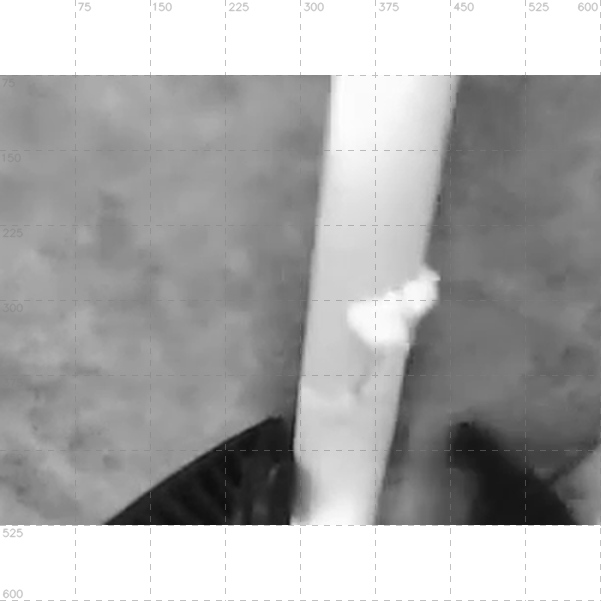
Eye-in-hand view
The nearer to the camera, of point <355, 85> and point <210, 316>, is point <355, 85>.
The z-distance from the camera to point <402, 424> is 11.2cm.
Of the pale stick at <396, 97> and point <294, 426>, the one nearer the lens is the pale stick at <396, 97>.
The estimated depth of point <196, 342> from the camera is 11.0cm.
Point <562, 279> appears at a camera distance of 9.9cm.
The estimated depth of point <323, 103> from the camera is 9.2cm.
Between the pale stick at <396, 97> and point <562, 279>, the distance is 3.4cm.
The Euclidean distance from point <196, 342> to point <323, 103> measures 3.5cm.
